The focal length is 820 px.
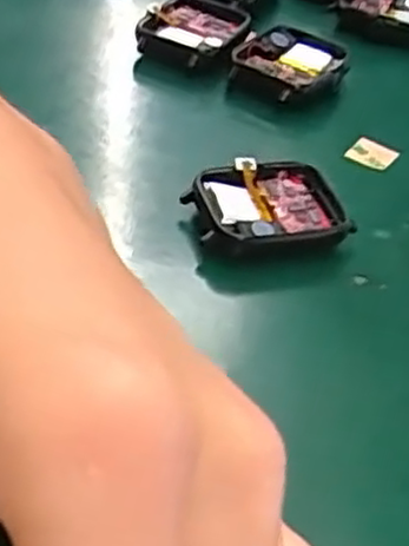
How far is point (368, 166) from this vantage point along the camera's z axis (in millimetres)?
302

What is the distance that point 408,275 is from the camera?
9.99 inches

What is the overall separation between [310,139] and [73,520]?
0.242m

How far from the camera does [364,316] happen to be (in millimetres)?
239

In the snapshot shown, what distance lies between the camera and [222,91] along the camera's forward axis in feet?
1.071

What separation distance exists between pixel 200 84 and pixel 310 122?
0.150 feet

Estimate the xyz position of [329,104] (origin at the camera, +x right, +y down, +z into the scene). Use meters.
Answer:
(0.047, -0.063, 0.329)

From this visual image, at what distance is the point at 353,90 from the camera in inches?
13.43

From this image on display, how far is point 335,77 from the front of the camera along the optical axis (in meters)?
0.329

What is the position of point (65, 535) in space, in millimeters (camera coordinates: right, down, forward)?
(-17, 32, 96)

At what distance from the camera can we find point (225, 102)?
0.328 metres

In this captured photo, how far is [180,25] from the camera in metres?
0.347

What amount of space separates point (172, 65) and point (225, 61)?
23 mm

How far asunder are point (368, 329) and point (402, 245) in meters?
0.043

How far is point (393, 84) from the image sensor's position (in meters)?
0.354

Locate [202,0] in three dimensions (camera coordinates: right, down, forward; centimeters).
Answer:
(-0.2, -11.3, 36.3)
